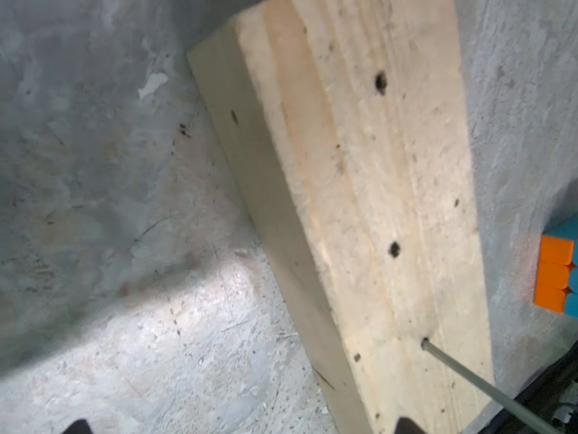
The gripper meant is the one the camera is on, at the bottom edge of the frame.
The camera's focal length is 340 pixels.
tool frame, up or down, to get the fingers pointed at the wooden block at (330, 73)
Up.

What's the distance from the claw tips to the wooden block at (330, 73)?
Approximately 97 mm.

